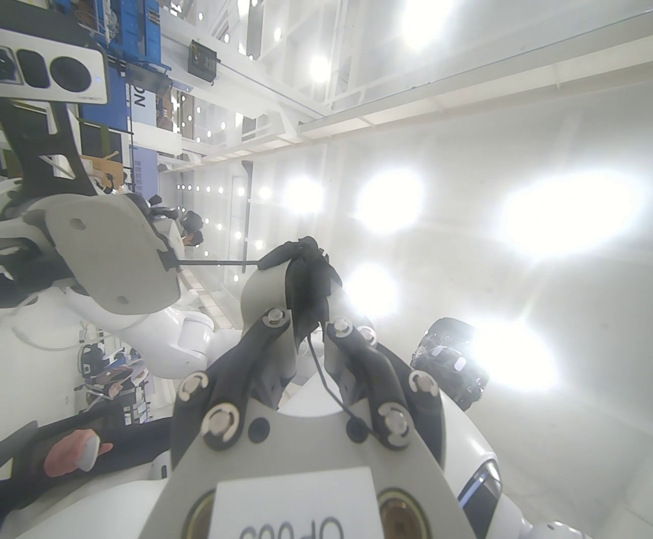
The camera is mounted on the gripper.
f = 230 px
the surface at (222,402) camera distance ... 0.07 m
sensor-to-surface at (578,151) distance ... 2.69 m
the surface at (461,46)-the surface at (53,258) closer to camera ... the surface at (53,258)
